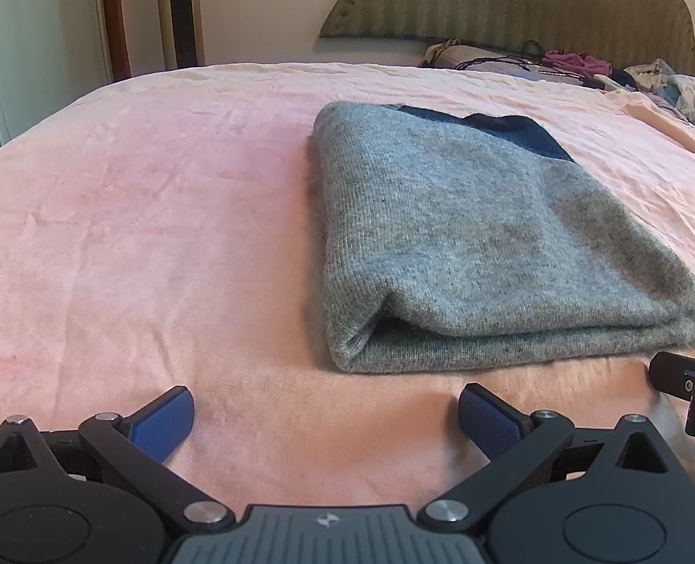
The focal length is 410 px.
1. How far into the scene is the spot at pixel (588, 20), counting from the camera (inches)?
47.3in
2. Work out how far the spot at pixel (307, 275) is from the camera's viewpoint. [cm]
20.0cm
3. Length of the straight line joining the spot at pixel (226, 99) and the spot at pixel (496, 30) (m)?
1.283m
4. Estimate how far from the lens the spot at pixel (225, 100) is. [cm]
45.6cm
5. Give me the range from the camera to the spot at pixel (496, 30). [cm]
125.5cm
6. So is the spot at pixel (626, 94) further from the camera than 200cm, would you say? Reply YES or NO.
NO
